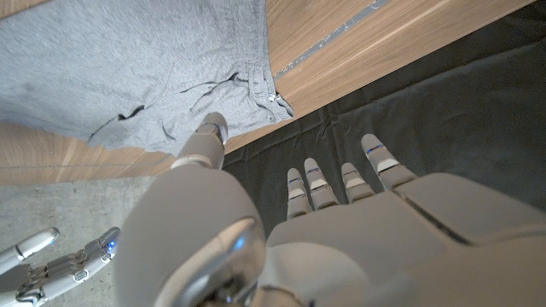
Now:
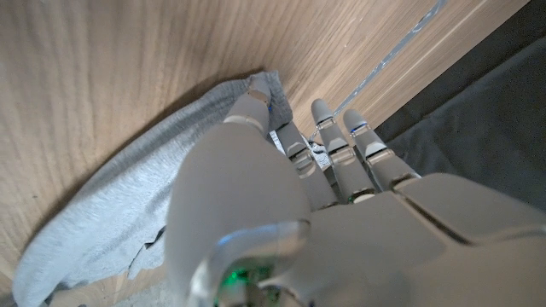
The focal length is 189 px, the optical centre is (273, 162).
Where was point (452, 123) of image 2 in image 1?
[388, 112]
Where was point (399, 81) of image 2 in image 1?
[359, 55]
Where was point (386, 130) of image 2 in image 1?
[344, 104]
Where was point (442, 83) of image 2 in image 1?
[394, 78]
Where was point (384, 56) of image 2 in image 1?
[346, 19]
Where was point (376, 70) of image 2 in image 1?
[339, 30]
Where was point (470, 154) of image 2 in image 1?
[390, 139]
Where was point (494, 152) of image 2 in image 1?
[404, 141]
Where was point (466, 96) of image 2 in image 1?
[404, 94]
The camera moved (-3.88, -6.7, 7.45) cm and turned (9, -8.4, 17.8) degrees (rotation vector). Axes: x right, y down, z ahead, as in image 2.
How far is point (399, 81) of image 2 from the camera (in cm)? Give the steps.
In image 1: (359, 55)
Lens distortion: small, but non-square pixels can throw off triangulation
Depth ≈ 31.1 cm
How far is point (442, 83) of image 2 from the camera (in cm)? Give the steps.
In image 1: (394, 78)
Lens distortion: small, but non-square pixels can throw off triangulation
Depth ≈ 38.9 cm
